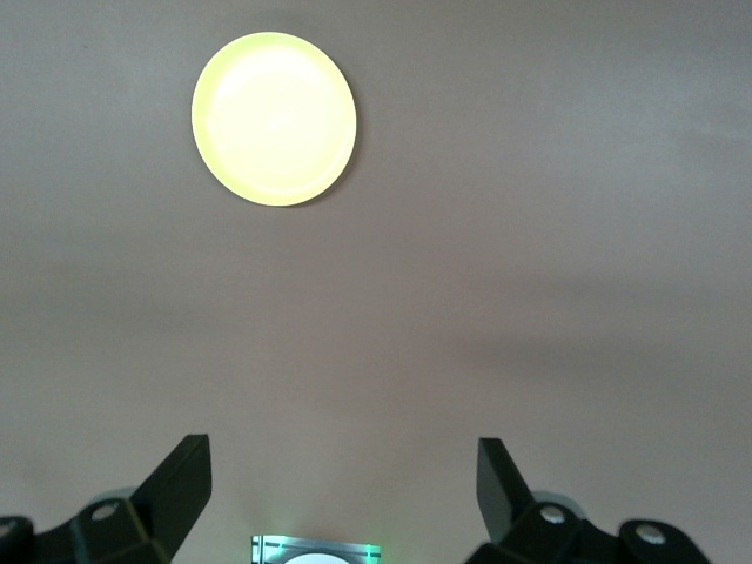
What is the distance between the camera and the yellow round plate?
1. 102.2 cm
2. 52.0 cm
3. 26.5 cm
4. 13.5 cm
2. 52.0 cm
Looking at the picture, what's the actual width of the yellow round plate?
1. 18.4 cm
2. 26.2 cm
1. 18.4 cm
